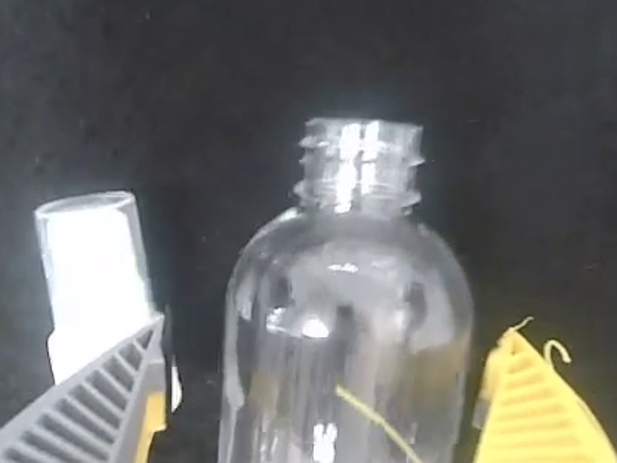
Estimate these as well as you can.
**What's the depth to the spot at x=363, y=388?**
10 centimeters.

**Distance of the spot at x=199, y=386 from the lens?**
15 centimeters.

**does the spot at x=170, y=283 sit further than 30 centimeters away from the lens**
no

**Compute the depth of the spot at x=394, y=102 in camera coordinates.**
14 centimeters, roughly.

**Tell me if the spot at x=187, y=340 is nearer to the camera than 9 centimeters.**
no

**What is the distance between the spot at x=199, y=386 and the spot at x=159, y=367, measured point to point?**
About 4 centimeters.

